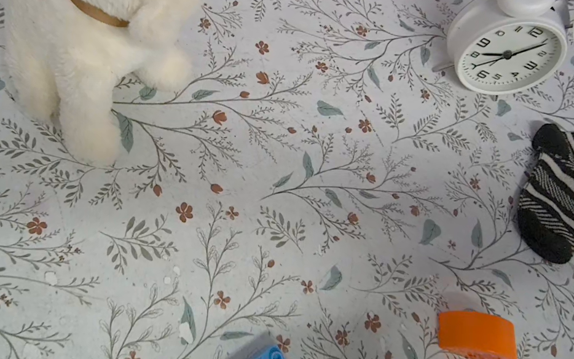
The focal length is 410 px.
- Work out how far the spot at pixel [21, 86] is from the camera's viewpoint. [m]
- 0.310 meters.
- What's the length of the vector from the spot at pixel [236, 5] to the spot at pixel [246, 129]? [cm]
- 15.2 centimeters.
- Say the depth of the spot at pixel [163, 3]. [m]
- 0.235 meters.
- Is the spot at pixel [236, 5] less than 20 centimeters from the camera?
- No.
